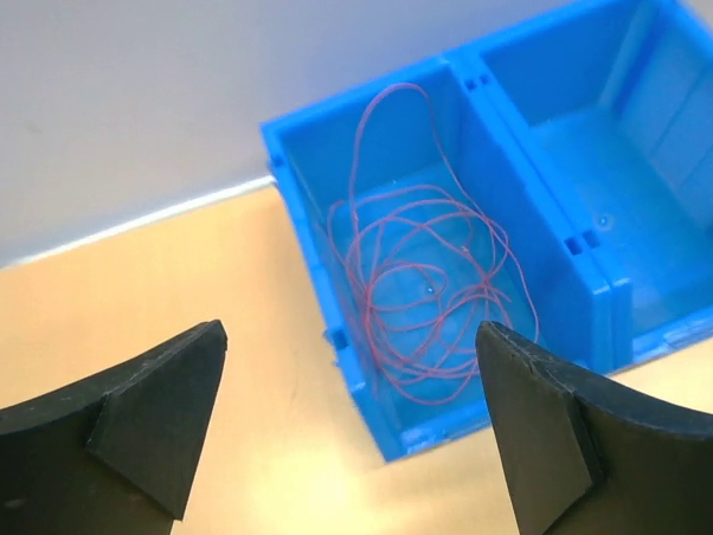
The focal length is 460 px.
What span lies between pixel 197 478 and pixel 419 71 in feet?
1.121

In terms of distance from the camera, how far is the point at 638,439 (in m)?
0.061

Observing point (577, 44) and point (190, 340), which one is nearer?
point (190, 340)

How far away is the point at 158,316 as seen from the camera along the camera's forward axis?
16.23 inches

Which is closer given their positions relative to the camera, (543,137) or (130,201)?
(543,137)

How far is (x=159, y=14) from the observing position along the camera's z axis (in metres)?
0.296

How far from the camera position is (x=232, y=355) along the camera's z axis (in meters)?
0.385

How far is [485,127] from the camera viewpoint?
0.303 m

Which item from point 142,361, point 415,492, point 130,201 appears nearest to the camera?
point 142,361

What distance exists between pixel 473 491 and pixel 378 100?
0.282 m

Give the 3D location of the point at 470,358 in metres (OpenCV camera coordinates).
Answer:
(0.086, 0.068, 0.345)

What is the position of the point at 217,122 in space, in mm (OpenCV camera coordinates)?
(-113, -118, 382)

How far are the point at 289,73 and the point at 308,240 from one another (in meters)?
0.149

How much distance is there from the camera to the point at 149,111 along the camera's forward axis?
1.171 feet

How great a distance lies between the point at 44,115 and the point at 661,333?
1.462ft

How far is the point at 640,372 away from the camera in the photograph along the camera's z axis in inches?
12.75

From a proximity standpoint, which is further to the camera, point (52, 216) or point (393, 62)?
point (52, 216)

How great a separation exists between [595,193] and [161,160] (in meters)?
0.369

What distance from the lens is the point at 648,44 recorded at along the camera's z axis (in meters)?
0.339

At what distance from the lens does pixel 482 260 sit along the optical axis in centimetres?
37.4

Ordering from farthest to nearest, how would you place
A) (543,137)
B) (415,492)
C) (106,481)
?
(543,137) > (415,492) > (106,481)

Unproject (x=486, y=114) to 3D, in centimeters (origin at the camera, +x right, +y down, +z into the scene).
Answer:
(8.5, -10.0, 30.4)

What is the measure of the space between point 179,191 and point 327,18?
214 millimetres
